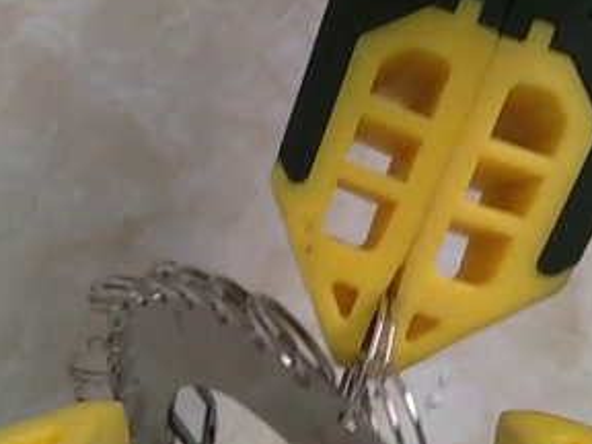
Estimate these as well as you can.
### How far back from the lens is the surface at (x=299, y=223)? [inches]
It's about 5.2 inches away.

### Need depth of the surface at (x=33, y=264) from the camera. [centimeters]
Its depth is about 36.1 centimeters.

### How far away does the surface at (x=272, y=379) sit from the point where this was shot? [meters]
That's 0.153 meters.

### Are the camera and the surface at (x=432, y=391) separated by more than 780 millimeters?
no

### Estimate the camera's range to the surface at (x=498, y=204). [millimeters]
I'd say 134 millimeters.

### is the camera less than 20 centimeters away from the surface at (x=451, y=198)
yes

